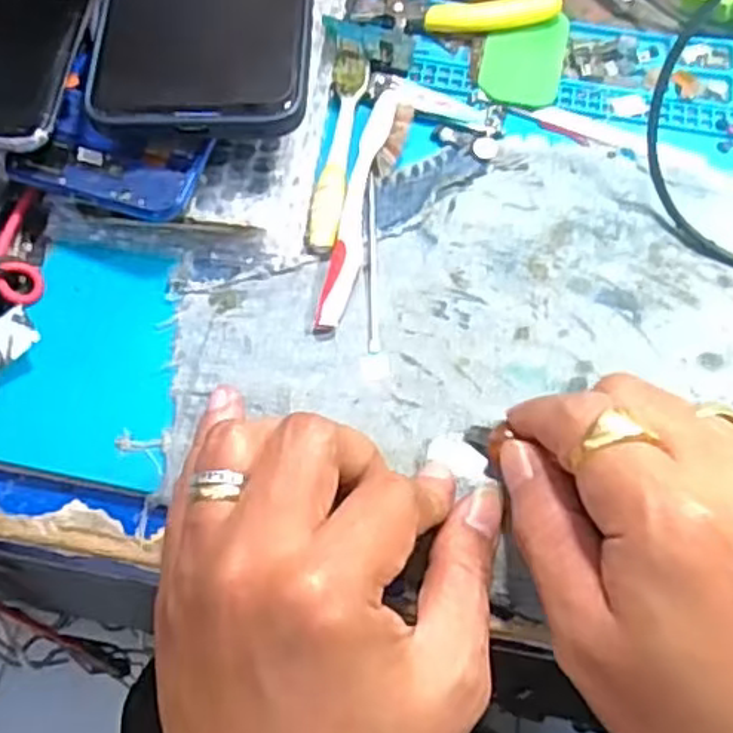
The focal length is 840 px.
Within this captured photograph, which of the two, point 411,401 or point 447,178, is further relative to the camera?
point 447,178

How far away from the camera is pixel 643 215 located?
1.115 feet

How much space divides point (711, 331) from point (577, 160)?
3.54 inches

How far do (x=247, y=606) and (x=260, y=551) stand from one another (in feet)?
0.049

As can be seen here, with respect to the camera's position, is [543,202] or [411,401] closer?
[411,401]

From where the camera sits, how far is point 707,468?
233mm

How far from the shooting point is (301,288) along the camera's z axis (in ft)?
1.056

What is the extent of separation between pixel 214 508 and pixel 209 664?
4.3cm

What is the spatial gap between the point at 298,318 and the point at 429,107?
110mm

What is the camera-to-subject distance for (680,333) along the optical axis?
0.320 m

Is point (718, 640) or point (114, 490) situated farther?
point (114, 490)

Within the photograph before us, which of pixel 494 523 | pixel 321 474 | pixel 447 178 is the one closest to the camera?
pixel 321 474

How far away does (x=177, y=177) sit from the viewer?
31.0 cm

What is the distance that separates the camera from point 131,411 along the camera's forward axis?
300mm

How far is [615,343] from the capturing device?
12.50 inches

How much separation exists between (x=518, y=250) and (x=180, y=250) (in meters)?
0.133

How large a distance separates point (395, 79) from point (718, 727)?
0.265 meters

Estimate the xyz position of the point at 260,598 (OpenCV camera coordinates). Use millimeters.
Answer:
(-28, 61, 224)

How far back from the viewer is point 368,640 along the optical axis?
0.736 ft

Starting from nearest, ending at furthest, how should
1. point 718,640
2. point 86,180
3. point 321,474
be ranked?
point 718,640
point 321,474
point 86,180

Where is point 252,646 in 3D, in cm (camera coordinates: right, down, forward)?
(-3.0, 7.3, 22.3)

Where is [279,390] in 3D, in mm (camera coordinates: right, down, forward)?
(-31, 9, 301)

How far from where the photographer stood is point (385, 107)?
1.135 ft
